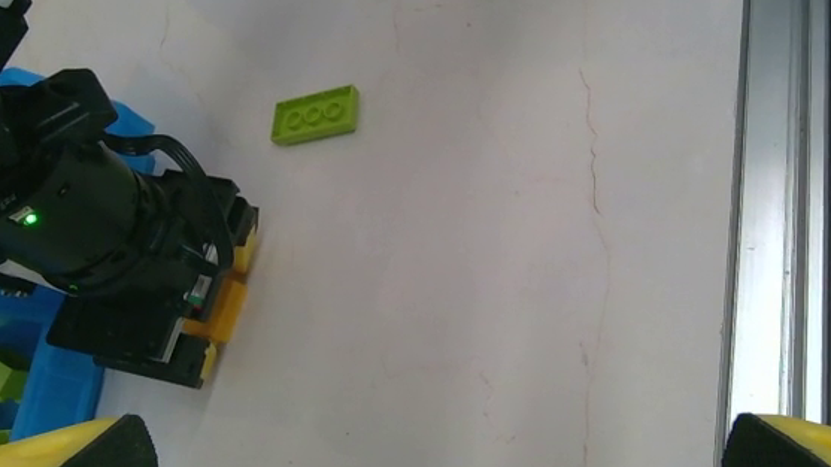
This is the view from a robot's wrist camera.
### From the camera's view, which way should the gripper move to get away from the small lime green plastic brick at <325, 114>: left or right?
right

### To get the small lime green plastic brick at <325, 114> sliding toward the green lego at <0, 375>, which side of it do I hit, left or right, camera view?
right

